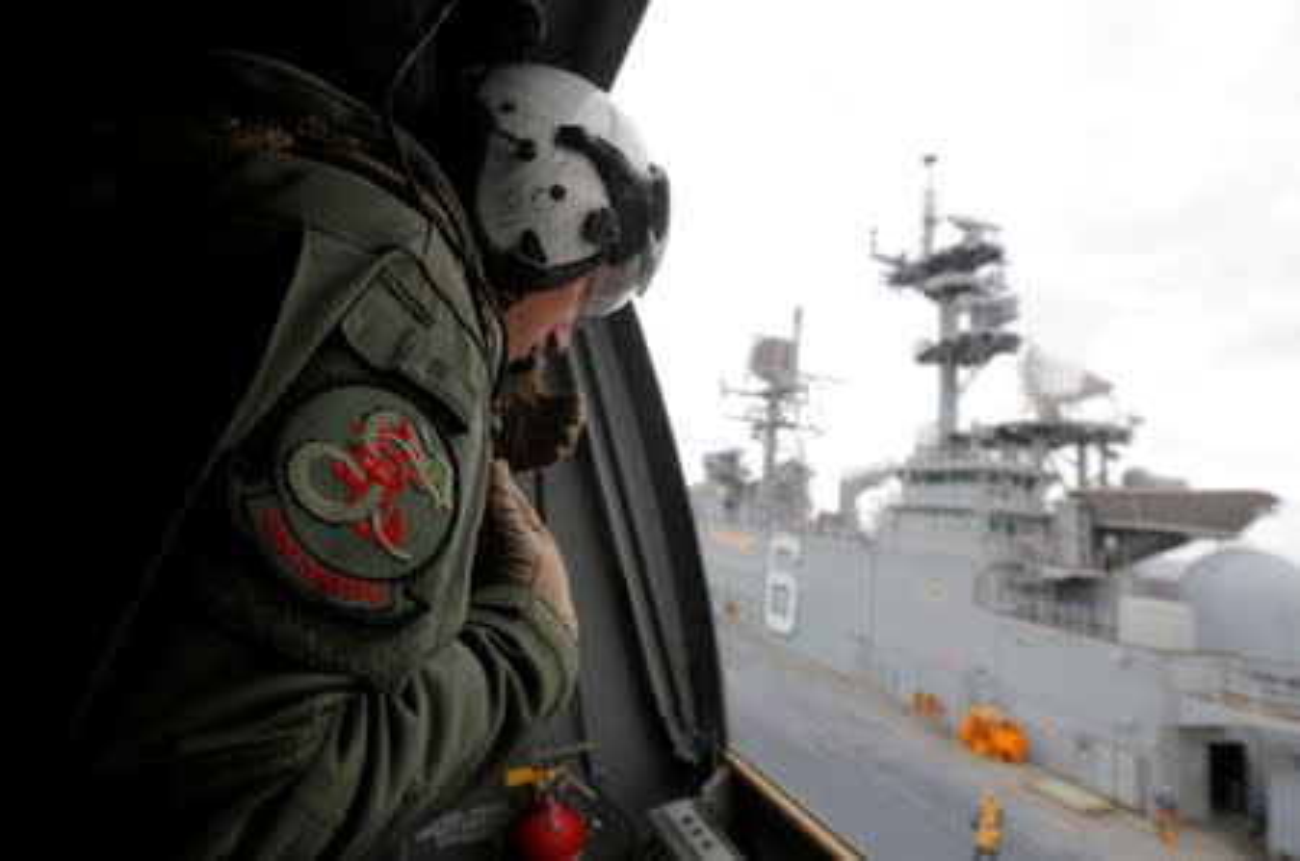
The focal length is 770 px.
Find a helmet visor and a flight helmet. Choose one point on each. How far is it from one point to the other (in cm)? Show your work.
Helmet visor: at (631, 244), depth ~ 77.0 cm
Flight helmet: at (564, 189), depth ~ 70.2 cm
Difference in the image plane ~ 6.8 cm
Depth difference = 77.0 - 70.2 = 6.8 cm
Straight-line distance = sqrt(difference in the image plane**2 + depth difference**2) = sqrt(6.8**2 + 6.8**2) = 9.6 cm
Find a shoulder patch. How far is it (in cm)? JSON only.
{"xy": [356, 501], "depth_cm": 40.5}
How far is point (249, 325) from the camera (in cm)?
39.5
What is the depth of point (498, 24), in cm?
79.3
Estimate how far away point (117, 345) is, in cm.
40.6
